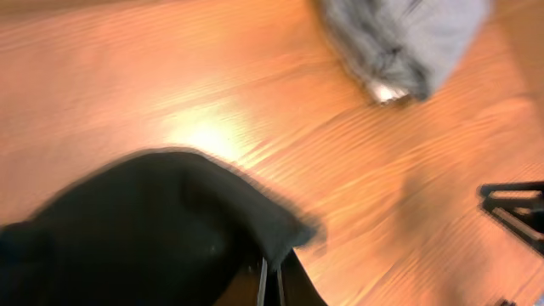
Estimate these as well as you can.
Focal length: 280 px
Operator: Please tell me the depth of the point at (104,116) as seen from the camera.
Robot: 35.4 cm.
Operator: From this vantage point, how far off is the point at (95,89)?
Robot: 35.5 cm.
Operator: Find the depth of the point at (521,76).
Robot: 74.1 cm.
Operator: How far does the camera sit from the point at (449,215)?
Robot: 55.6 cm.
